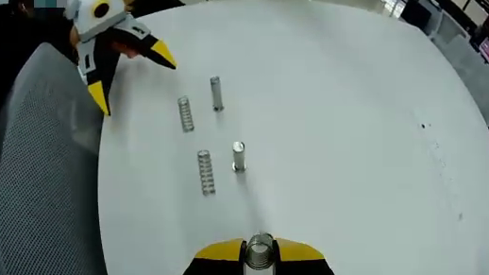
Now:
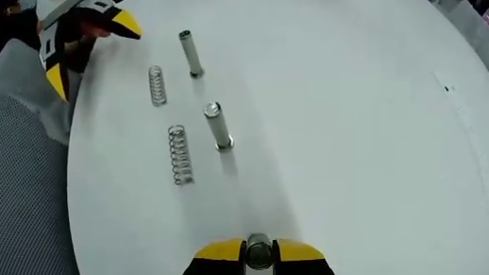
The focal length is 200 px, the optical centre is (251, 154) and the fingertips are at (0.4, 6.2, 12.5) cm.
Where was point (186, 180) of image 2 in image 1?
[210, 191]
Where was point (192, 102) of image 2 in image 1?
[214, 131]
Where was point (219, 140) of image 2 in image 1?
[237, 164]
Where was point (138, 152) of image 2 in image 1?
[170, 168]
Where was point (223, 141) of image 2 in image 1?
[239, 165]
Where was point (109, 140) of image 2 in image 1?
[142, 154]
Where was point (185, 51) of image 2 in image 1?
[212, 91]
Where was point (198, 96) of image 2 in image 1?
[219, 126]
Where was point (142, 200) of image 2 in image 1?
[174, 206]
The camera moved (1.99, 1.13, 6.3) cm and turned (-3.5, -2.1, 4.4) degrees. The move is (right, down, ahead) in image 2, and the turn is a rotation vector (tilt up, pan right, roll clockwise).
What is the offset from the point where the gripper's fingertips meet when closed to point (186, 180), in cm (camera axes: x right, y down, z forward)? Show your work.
Same point in image 1: (210, 191)
Lens distortion: small
With the camera's turn undone = (210, 191) rotated by (3.5, 2.1, -4.4) degrees = (220, 181)
Parallax in x = 220 - 186 = 34 px
Pixels from centre = 220 - 251 = -31 px
Depth = (focal length * move right - pixels from centre * move ahead) / parallax = (200 * 1.99 - (-31) * 6.3) / 34 = (398 - (-195.3)) / 34 = 593.3 / 34 = 17.4 cm
Right of the camera ~ -5.8 cm
Down from the camera ~ 2.4 cm
Offset = (right, down, depth) - fingertips = (-5.8, 2.4, 17.4) - (0.4, 6.2, 12.5) = (-6.2, -3.8, 4.9) cm
Would the fingertips close on that exact spot? no
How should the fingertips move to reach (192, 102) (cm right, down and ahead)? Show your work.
Same point in image 1: (214, 131)
Lens distortion: too large to triangulate
Depth by eye ~ 19.2 cm
Right of the camera ~ -6.0 cm
Down from the camera ~ -5.2 cm
Offset = (right, down, depth) - fingertips = (-6.0, -5.2, 19.2) - (0.4, 6.2, 12.5) = (-6.4, -11.4, 6.7) cm
Would the fingertips close on that exact spot? no
